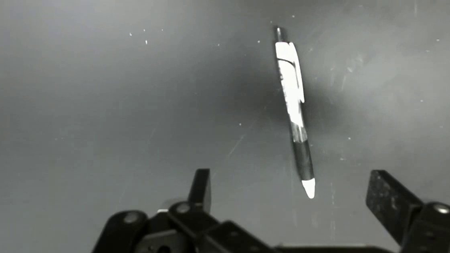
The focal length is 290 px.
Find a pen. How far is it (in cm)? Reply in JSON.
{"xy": [291, 92], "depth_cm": 22.4}
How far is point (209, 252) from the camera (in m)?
0.092
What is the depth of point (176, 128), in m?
0.250
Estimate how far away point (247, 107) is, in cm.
23.8
